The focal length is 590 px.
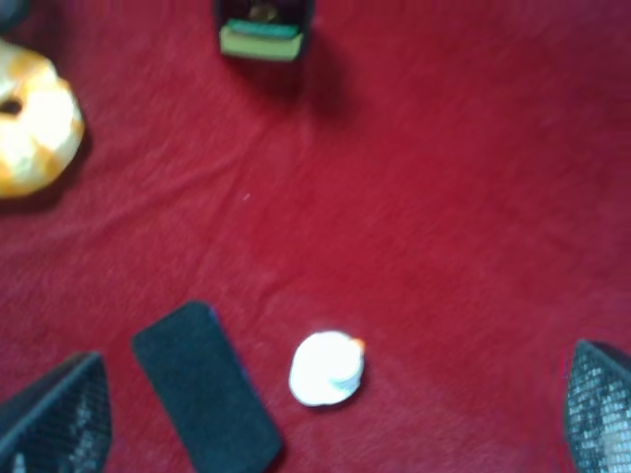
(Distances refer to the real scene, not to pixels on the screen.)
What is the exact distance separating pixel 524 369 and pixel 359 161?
190mm

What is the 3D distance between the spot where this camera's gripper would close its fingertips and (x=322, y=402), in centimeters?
28.4

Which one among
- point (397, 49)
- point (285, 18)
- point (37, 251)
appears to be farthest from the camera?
point (397, 49)

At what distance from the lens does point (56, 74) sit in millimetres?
418

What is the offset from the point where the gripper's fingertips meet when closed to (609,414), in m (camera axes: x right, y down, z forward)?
(0.046, -0.001, -0.016)

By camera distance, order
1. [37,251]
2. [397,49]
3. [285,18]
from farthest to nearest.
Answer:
1. [397,49]
2. [37,251]
3. [285,18]

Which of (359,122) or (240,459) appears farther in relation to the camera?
(359,122)

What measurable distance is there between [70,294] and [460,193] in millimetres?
283

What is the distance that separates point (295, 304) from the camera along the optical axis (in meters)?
0.416

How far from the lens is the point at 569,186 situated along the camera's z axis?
44.7cm

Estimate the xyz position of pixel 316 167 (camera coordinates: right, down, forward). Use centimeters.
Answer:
(0.3, -5.3, 42.8)

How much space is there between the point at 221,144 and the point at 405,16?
169 mm

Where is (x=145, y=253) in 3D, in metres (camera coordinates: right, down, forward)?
(-0.116, 0.009, 0.411)

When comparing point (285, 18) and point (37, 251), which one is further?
point (37, 251)

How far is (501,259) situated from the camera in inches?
17.12

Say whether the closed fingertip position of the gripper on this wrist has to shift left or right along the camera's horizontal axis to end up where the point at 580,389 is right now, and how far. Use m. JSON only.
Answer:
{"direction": "right", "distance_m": 0.046}

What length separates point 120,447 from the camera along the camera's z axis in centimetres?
39.5

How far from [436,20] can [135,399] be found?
0.347 meters

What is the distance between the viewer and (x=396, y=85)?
0.441 meters

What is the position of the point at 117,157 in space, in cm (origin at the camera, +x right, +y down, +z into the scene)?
(-13.6, -5.8, 41.6)

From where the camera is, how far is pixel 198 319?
386 mm

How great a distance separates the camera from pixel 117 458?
0.394m

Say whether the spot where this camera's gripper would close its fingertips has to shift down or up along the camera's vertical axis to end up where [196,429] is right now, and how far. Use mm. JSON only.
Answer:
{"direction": "down", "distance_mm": 89}

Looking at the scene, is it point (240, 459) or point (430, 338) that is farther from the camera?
point (430, 338)

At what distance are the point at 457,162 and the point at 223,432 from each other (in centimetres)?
25.1

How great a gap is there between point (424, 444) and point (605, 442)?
0.327 metres

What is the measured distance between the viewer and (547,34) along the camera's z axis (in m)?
0.458
